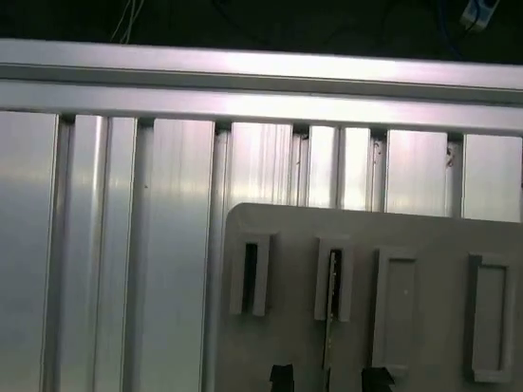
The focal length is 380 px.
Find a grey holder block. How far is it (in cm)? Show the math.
Position in the image: (492, 277)
Edges: (486, 381), (493, 254)
Apparent size = sqrt((493 - 486)**2 + (381 - 254)**2) = 127 px
Real size ~ 5.8 cm
Distance = focal length * real size / apparent size = 380 * 5.8 / 127 = 17.4 cm
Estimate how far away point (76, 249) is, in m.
0.190
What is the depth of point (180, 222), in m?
0.191
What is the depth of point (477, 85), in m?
0.193
